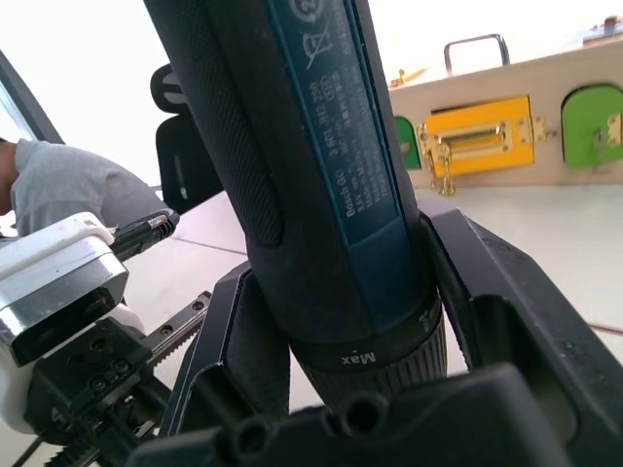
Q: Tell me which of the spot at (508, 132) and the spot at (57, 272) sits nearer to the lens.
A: The spot at (57, 272).
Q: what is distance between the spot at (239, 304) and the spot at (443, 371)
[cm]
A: 5.0 cm.
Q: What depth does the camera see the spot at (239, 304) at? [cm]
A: 7.4 cm.
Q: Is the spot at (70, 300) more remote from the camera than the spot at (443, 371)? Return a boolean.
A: True
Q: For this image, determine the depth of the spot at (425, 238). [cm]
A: 7.5 cm.
